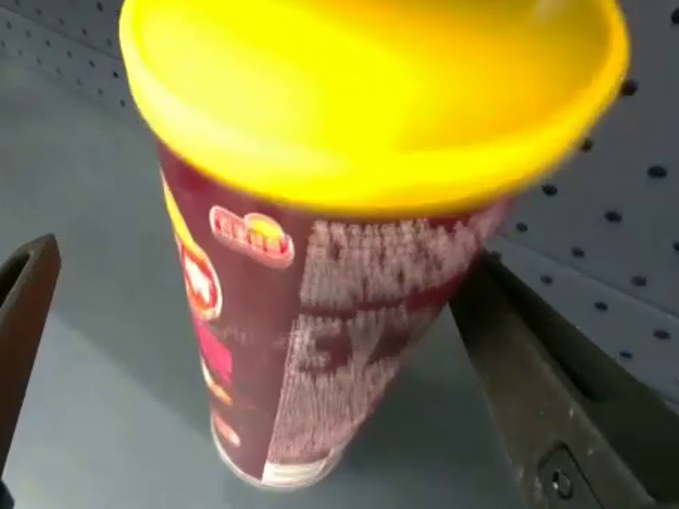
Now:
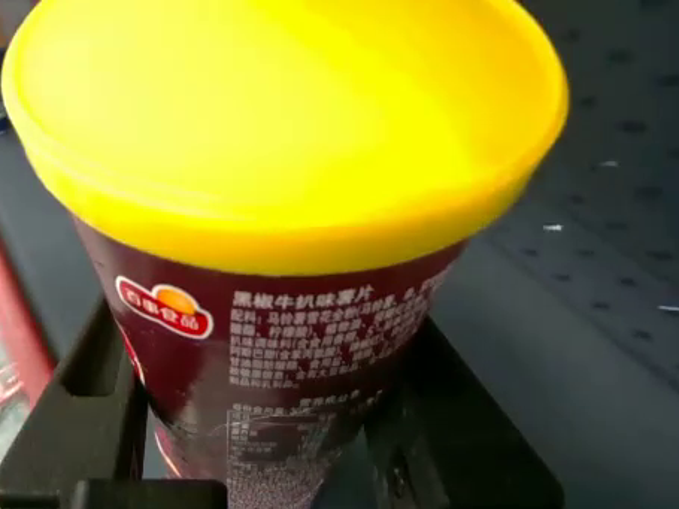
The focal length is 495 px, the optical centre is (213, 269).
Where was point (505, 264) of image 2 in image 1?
hidden
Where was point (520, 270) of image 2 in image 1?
hidden
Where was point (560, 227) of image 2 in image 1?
hidden
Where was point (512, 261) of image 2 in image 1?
hidden
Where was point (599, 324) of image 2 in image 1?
hidden
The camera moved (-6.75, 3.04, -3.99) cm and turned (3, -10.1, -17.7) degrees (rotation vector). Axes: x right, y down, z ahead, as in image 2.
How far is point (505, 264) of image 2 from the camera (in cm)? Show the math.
Same point in image 1: hidden, so can't triangulate
Depth by eye ≈ 33.1 cm
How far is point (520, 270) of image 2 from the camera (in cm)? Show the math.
Same point in image 1: hidden, so can't triangulate
Depth by eye ≈ 32.8 cm
